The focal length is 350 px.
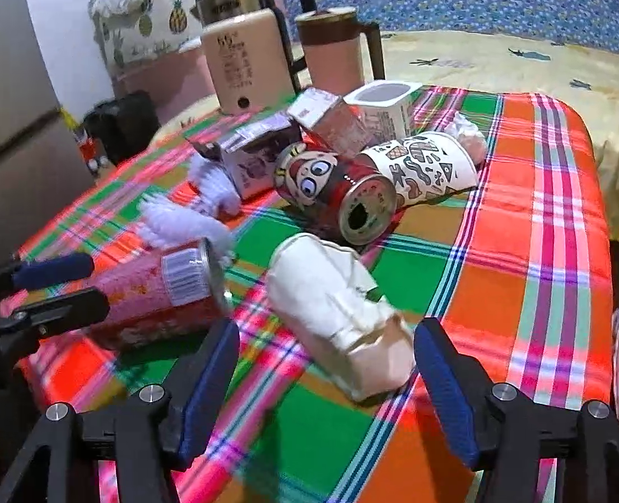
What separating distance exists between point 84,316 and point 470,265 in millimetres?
214

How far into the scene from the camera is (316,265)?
161mm

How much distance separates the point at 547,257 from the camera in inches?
7.01

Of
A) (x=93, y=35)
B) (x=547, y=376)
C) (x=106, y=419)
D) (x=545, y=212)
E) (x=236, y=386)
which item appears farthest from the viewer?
(x=93, y=35)

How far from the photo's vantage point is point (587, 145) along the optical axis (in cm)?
27.0

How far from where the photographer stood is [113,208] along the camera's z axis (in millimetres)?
357

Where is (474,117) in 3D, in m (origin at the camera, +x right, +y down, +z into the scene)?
(0.190, -0.154, 0.342)

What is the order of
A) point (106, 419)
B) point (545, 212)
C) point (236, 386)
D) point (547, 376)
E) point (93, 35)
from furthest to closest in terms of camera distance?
point (93, 35)
point (545, 212)
point (236, 386)
point (547, 376)
point (106, 419)

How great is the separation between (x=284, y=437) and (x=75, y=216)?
0.392 m

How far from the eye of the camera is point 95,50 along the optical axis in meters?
1.074

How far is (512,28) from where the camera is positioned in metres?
0.986

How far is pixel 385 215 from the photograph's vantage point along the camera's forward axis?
0.222m

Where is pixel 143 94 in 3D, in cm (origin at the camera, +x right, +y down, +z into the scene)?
(-62.4, -57.3, 107.2)

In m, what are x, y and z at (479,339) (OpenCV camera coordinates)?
(0.085, 0.045, 0.154)

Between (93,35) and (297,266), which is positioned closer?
(297,266)

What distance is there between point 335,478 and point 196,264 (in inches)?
4.81

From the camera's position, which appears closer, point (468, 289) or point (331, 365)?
point (331, 365)

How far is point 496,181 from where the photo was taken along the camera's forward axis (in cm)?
24.4

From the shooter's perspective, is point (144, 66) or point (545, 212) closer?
point (545, 212)

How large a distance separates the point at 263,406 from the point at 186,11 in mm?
1244

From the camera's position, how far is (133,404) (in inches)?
2.71

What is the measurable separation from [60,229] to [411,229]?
408mm
